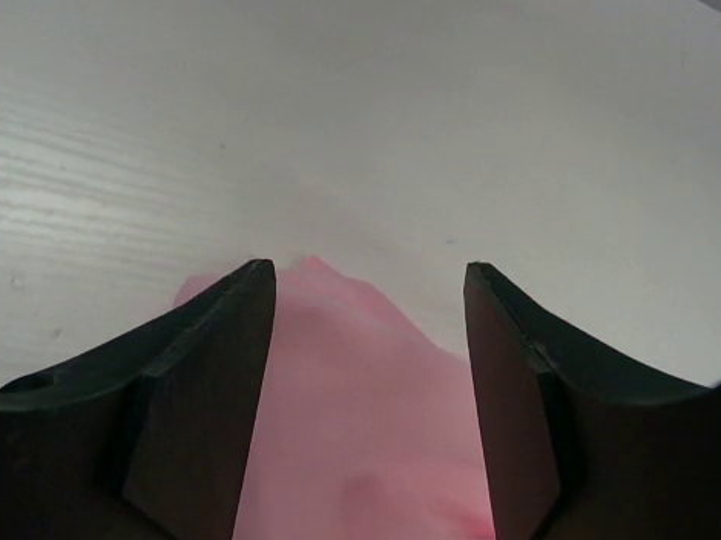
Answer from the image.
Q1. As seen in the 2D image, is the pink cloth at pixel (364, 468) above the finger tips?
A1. No.

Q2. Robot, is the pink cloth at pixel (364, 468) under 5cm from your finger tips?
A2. No.

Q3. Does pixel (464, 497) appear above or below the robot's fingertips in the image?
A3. Below.

